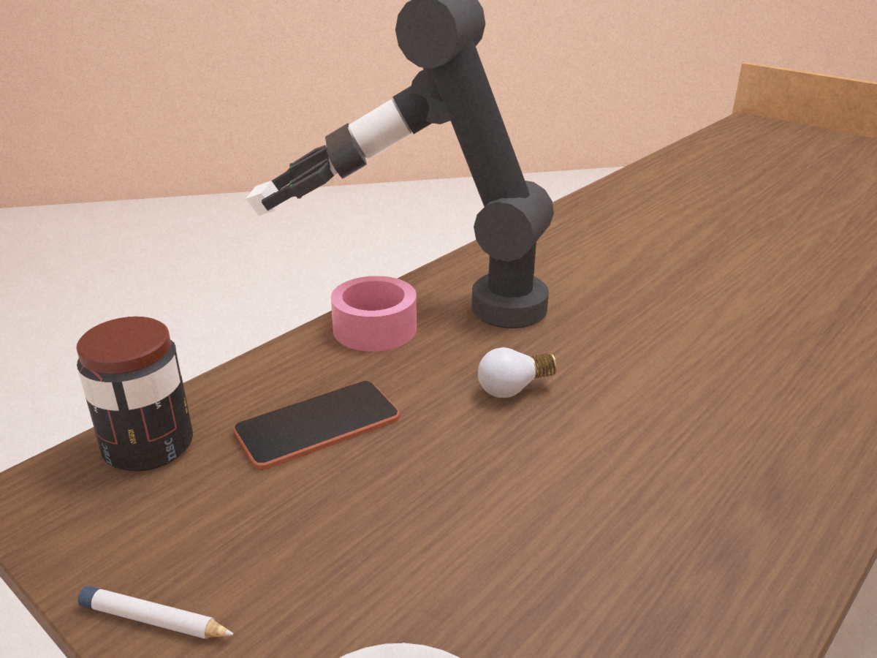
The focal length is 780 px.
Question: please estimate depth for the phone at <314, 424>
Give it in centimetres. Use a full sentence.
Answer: The estimated depth of the phone at <314, 424> from the camera is 79.9 cm.

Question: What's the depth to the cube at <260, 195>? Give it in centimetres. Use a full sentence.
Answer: Relative to the camera, the cube at <260, 195> sits at a depth of 107.8 cm.

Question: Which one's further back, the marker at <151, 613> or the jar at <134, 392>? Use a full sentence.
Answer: Out of the marker at <151, 613> and the jar at <134, 392>, the one further from the camera is the jar.

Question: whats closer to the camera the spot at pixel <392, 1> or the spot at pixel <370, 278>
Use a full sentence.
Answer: Comparing the spot at pixel <392, 1> and the spot at pixel <370, 278>, the smaller distance from the camera belongs to the spot at pixel <370, 278>.

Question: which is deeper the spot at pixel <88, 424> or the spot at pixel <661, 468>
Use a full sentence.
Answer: Of the spot at pixel <88, 424> and the spot at pixel <661, 468>, the one with the larger depth is the spot at pixel <88, 424>.

